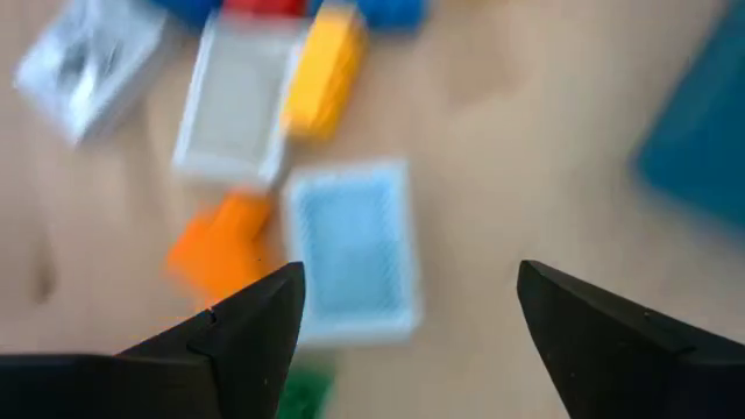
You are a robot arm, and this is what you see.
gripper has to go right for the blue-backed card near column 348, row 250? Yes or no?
no
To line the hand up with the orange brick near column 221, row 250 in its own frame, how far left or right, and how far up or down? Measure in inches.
To line the gripper up with the orange brick near column 221, row 250 in its own frame, it should move 3.7 in to the left and 1.4 in down.
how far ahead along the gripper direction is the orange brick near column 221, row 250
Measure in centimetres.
About 8.9 cm, forward only.
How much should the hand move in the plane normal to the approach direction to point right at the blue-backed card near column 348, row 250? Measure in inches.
It's 1.0 in to the left and 1.4 in down.
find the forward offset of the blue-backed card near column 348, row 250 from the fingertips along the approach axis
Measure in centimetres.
9.0 cm.
